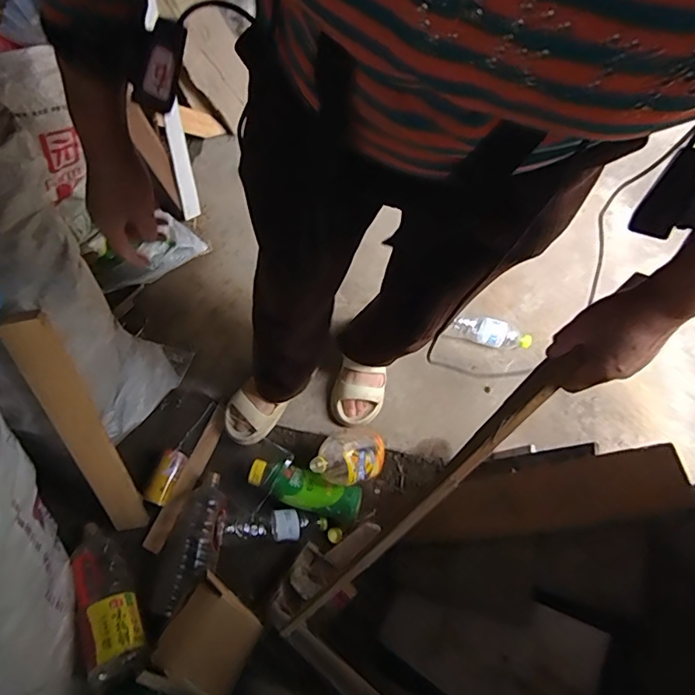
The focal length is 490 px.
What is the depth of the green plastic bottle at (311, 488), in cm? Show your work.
Edges: (249, 469), (360, 509)
True size ≈ 24.8 cm
Size in pixels = √((360 − 249)² + (509 − 469)²) = 118 px
Depth = focal length × true size / size in pixels = 490 × 24.8 / 118 = 103.0 cm
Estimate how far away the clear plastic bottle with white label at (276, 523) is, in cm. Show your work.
Edges: (224, 527), (329, 526)
True size ≈ 21.4 cm
Size in pixels = √((329 − 224)² + (527 − 526)²) = 105 px
Depth = focal length × true size / size in pixels = 490 × 21.4 / 105 = 99.9 cm
